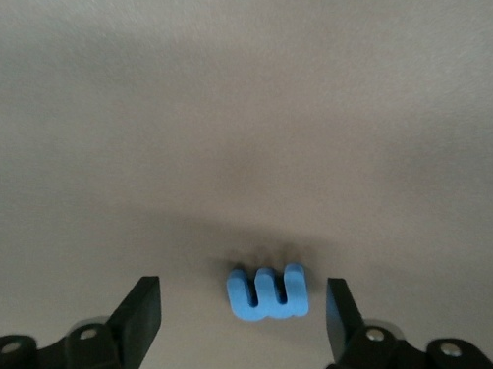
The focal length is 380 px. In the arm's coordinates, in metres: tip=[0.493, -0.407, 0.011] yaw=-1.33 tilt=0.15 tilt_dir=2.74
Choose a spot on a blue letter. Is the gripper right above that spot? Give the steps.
Blue letter: pixel (266, 292)
Spot straight below the gripper: (244, 298)
Error right in the image ≈ 0.010 m
Error up in the image ≈ 0.003 m
Image right, in the arm's axes = (cos(yaw), sin(yaw)) = (cos(-1.33), sin(-1.33)) = (0.238, -0.971)
Image up, in the arm's axes = (-sin(yaw), cos(yaw)) = (0.971, 0.238)
Move = error right × image right + error up × image up = 0.010 × (0.238, -0.971) + 0.003 × (0.971, 0.238) = (0.005, -0.009) m
New position = tip + move = (0.493, -0.407) + (0.005, -0.009) = (0.498, -0.416) m
Length of the move = √(0.005² + (-0.009)²) = 0.010 m
Lined up (within 0.02 m)? 0.010 < 0.02, so yes
